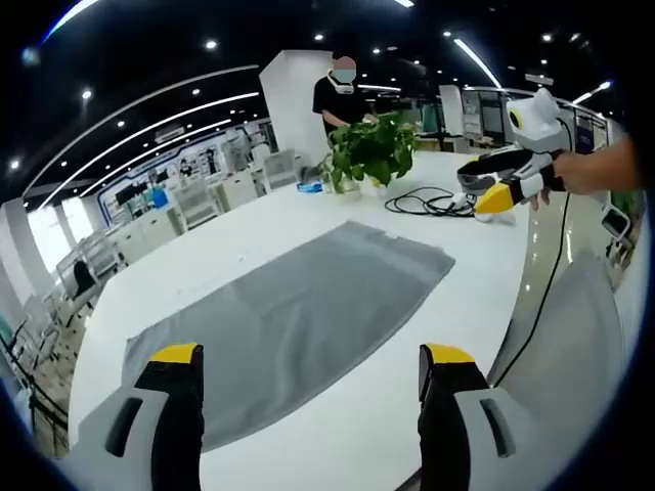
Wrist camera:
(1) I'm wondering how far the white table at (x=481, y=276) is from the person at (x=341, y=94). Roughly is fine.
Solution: 2.04 m
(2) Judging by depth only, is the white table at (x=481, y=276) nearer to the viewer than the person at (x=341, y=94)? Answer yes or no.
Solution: Yes
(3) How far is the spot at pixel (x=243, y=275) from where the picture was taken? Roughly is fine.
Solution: 0.51 m
